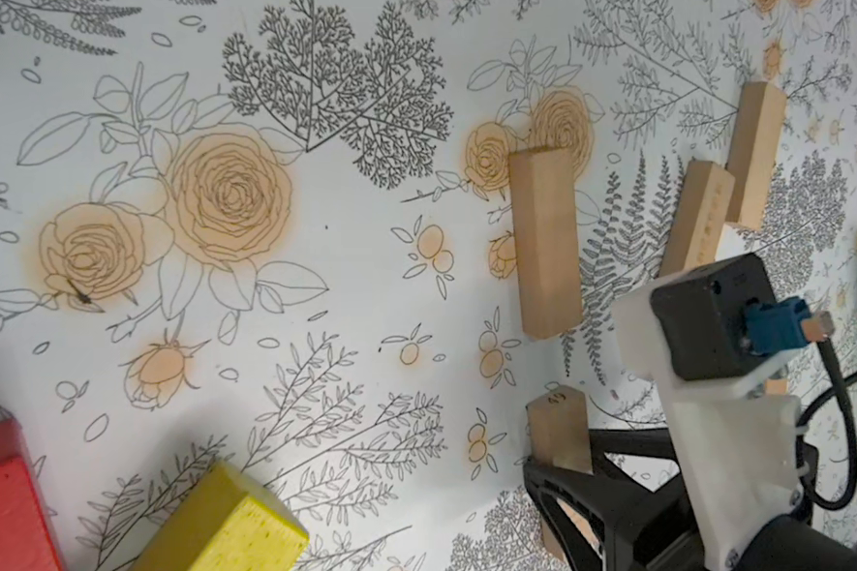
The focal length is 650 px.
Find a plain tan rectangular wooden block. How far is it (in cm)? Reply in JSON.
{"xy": [538, 166], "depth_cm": 26.5}
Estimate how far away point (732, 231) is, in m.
0.381
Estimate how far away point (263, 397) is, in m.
0.223
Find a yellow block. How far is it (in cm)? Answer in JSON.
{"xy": [216, 561], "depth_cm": 19.1}
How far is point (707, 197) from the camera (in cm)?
33.7
